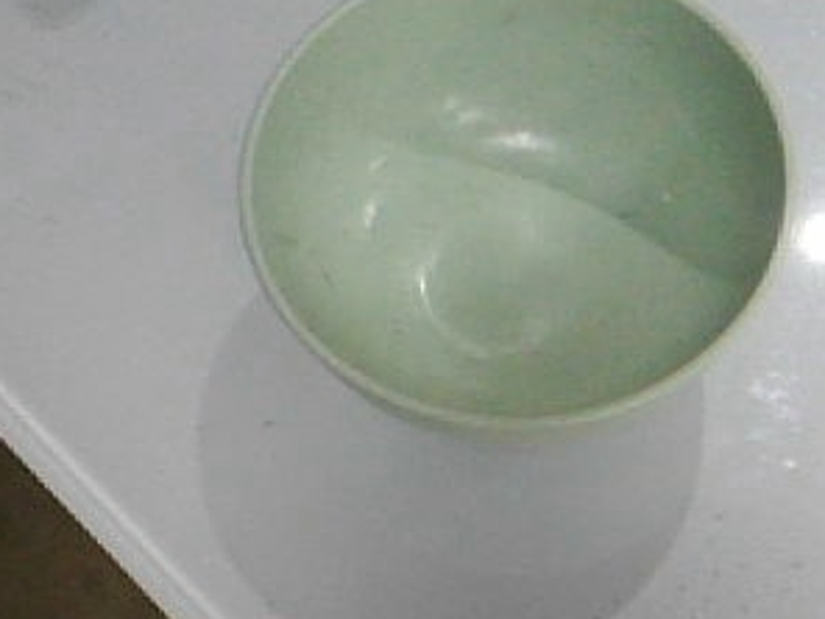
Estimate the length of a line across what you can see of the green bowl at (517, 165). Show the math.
Actual size ≈ 12.3 cm
Edges: (340, 13), (691, 363)
Apparent size = √((691 − 340)² + (363 − 13)²) = 496 px
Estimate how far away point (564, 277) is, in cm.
37.6
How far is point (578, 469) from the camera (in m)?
0.372
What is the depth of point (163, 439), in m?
0.375
